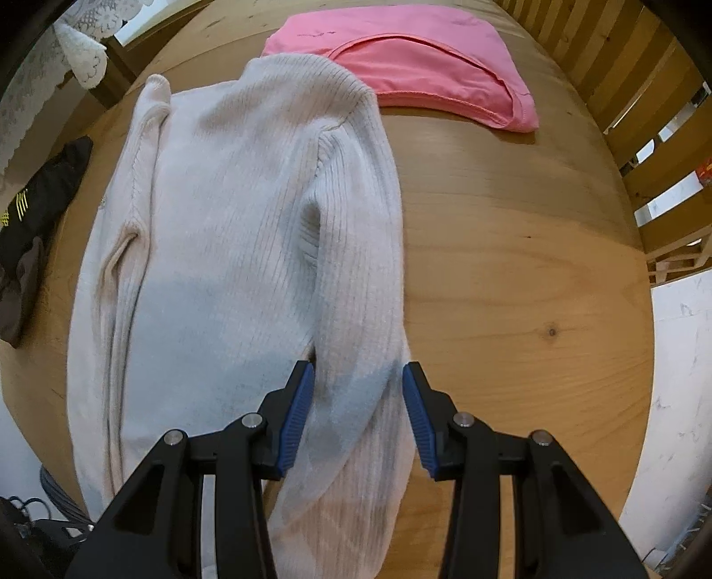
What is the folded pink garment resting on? A wooden surface
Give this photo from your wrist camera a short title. Gripper over laundry
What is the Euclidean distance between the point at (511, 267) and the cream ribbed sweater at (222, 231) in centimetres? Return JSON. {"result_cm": 19.7}
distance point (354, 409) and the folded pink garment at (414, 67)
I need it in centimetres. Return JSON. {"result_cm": 27.8}
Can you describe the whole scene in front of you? My two gripper fingers, black with blue pads, are over a pale ribbed knit garment that is partly folded on a wooden surface. A folded pink garment lies beyond it, and a dark bundle of fabric with yellow marks is at the left. Wooden slats are visible at the upper right and white lacy fabric at the upper left.
